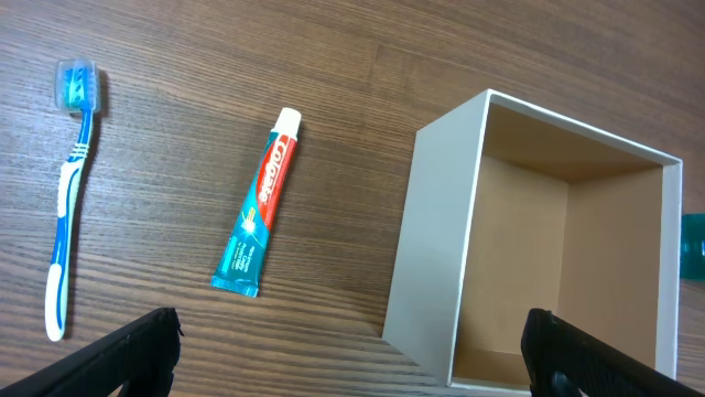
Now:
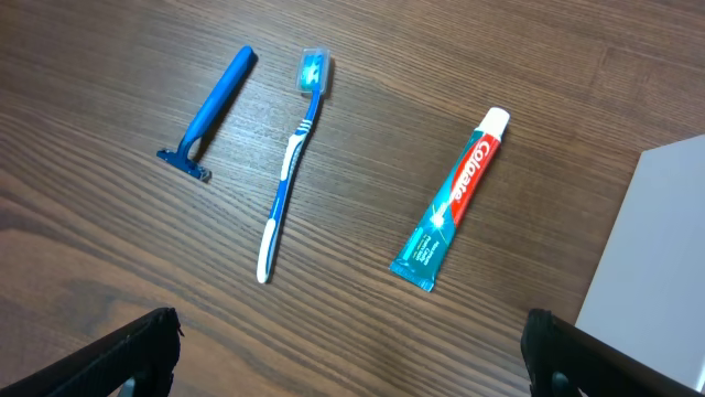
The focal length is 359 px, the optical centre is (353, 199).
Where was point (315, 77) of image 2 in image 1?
[80, 94]
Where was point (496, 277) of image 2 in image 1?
[317, 266]
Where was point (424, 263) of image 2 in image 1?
[244, 270]
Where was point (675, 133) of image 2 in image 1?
[439, 114]
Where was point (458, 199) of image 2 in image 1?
[265, 201]
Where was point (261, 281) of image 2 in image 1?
[56, 339]
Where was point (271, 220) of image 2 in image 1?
[55, 265]
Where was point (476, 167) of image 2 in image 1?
[276, 167]
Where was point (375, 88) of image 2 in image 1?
[160, 100]
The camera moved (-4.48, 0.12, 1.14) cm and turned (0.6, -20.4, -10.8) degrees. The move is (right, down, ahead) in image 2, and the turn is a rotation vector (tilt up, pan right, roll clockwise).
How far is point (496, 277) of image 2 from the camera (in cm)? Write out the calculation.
Same point in image 1: (317, 266)
Lens distortion: small
With the camera's turn undone = (317, 266) rotated by (-0.6, 20.4, 10.8) degrees = (433, 276)
Parallax in x = 433 − 496 = -63 px
Pixels from centre = 433 − 353 = 80 px
Depth = (focal length × move right − pixels from centre × move ahead) ÷ parallax = (359 × (-4.48) − 80 × 1.14) ÷ (-63) = (-1608.32 − 91.2) ÷ (-63) = -1699.52 ÷ (-63) = 27.0 cm
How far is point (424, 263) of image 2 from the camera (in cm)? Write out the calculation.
Same point in image 1: (244, 270)
Lens distortion: small
With the camera's turn undone = (244, 270) rotated by (-0.6, 20.4, 10.8) degrees = (363, 262)
Parallax in x = 363 − 424 = -61 px
Pixels from centre = 363 − 353 = 10 px
Depth = (focal length × move right − pixels from centre × move ahead) ÷ parallax = (359 × (-4.48) − 10 × 1.14) ÷ (-61) = (-1608.32 − 11.4) ÷ (-61) = -1619.72 ÷ (-61) = 26.6 cm
